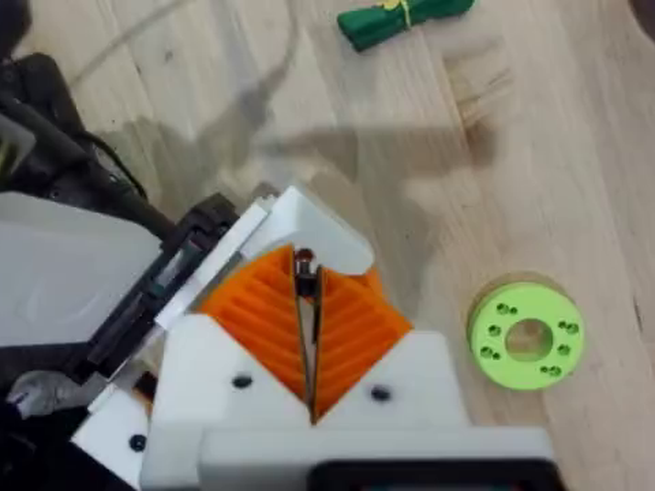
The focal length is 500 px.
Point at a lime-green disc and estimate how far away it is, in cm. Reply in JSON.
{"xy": [526, 318], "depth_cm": 39.6}
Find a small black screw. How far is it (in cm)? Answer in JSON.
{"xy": [134, 442], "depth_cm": 25.3}
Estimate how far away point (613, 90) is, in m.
0.38
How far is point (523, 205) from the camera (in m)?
0.40
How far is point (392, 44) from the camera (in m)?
0.38
